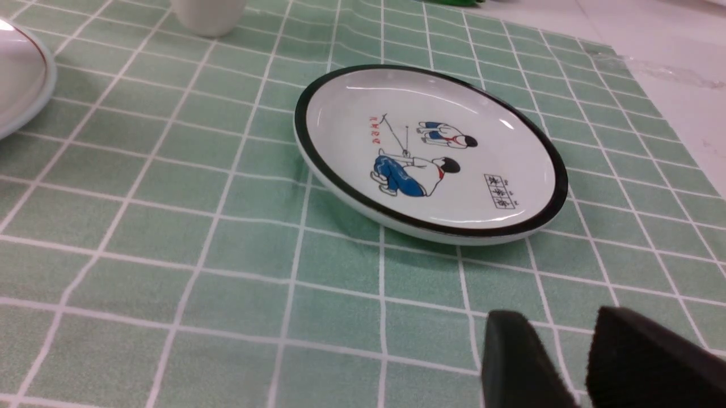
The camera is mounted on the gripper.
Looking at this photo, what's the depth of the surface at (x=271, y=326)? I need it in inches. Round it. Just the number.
10
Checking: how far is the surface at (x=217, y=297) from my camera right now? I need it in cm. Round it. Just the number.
26
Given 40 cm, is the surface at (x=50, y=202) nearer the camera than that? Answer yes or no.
yes
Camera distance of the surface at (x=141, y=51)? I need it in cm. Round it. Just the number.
40
